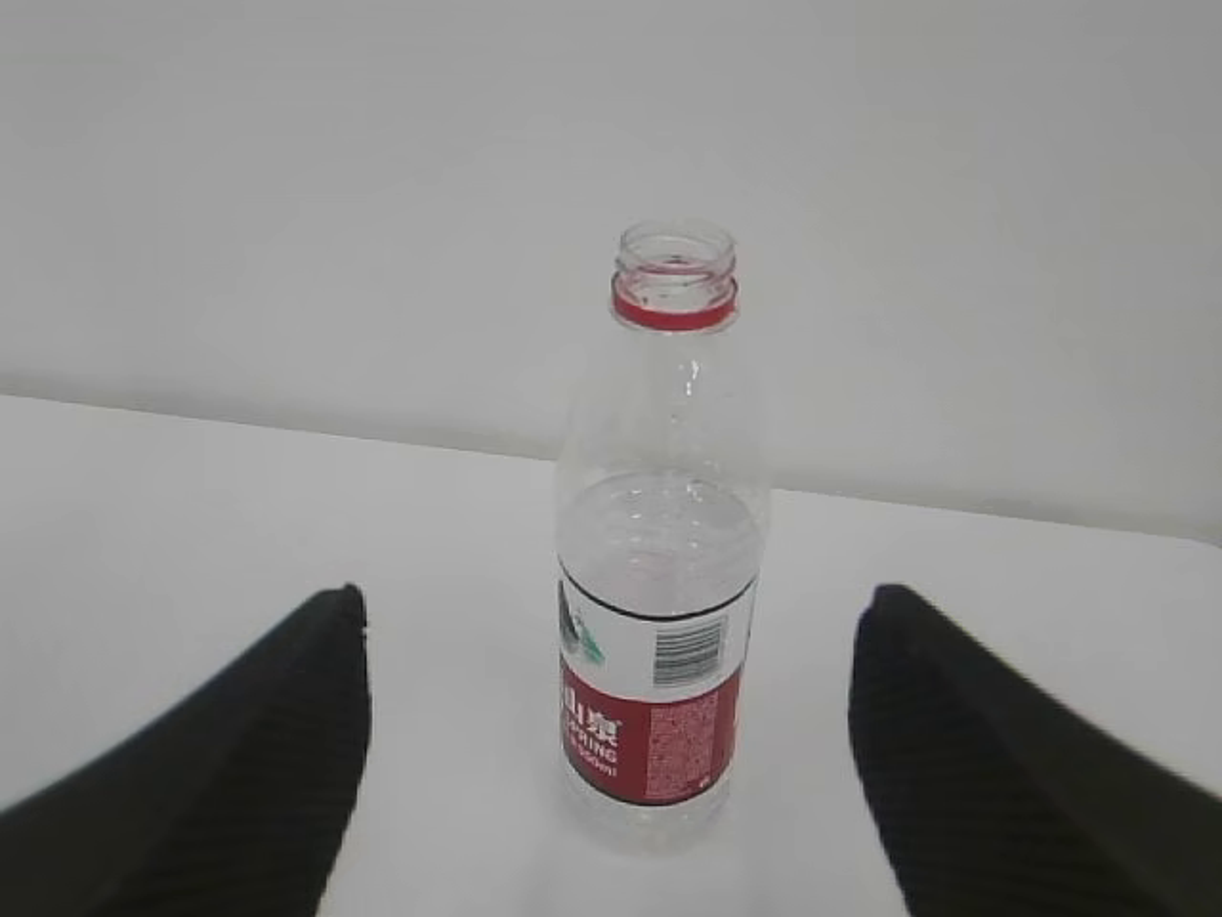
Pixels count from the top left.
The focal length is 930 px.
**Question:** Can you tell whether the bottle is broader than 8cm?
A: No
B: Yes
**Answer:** A

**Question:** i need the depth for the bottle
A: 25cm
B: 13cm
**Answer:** A

